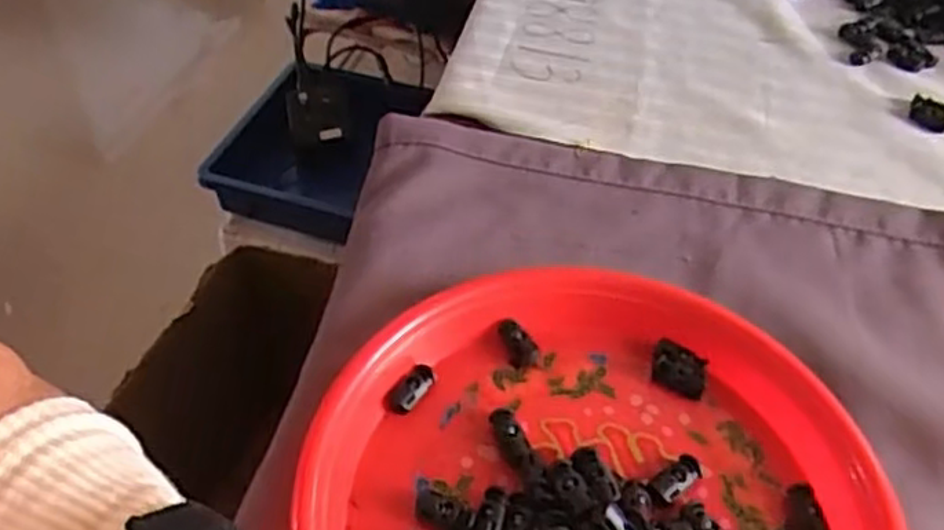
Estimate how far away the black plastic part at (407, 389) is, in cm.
43.8
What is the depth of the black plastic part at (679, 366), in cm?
44.5
